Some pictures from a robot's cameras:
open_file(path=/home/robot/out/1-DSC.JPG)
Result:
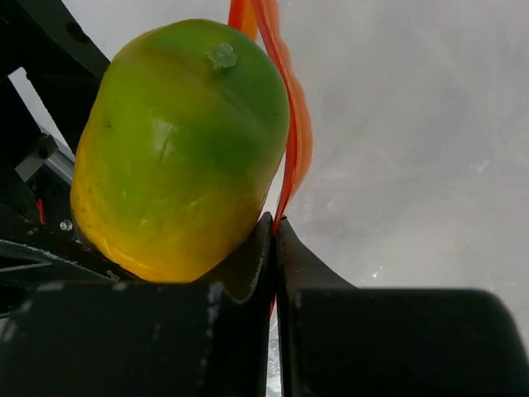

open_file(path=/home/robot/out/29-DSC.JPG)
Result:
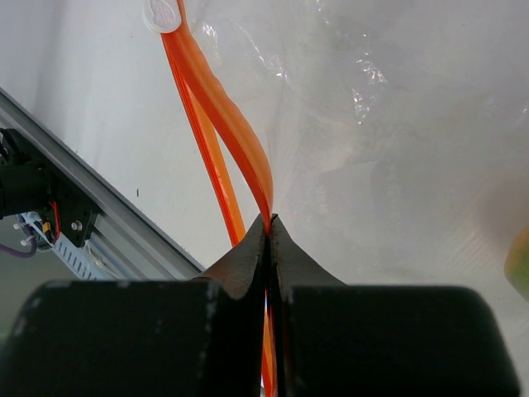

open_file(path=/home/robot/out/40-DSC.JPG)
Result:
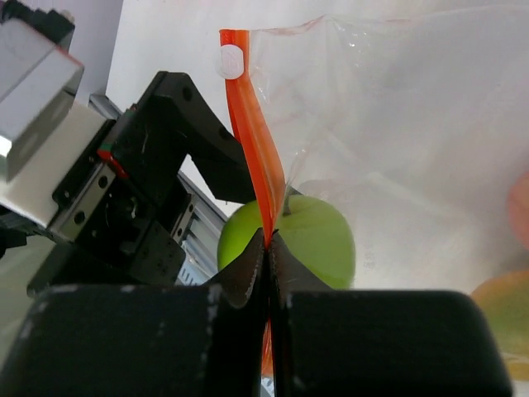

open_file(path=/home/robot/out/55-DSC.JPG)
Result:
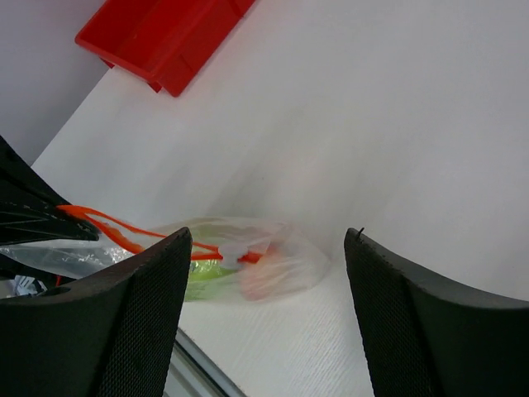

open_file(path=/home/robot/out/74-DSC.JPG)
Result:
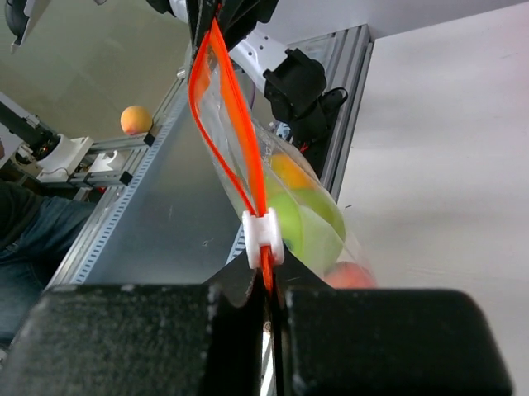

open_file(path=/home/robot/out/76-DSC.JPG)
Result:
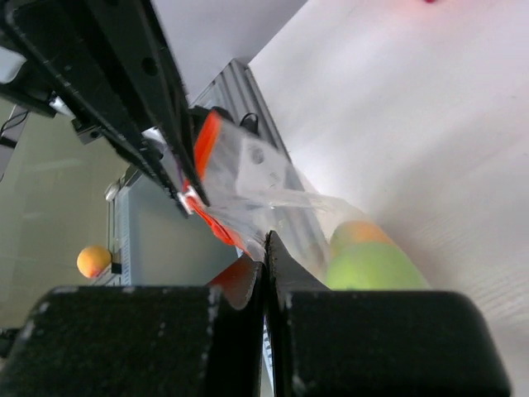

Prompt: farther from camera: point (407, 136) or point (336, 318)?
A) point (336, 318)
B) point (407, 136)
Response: B

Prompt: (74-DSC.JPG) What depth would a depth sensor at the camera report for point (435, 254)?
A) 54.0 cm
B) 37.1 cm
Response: B

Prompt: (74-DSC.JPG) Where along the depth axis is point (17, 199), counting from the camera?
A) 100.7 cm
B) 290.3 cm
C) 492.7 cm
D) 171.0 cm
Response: A

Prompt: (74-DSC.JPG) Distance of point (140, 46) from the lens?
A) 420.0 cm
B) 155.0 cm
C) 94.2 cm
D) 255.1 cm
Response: B

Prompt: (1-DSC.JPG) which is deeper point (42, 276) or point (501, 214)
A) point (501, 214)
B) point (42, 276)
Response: A

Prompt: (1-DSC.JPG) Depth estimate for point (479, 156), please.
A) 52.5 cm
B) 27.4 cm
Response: B

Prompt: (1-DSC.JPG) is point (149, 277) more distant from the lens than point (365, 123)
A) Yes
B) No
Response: B

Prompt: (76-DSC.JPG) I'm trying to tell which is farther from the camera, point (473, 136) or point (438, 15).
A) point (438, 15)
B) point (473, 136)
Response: A

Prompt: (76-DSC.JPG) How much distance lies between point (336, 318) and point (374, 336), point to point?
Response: 0.4 cm.

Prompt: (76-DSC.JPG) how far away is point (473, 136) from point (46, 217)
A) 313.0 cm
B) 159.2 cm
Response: B

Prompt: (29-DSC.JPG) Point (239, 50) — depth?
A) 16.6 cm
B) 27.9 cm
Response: B

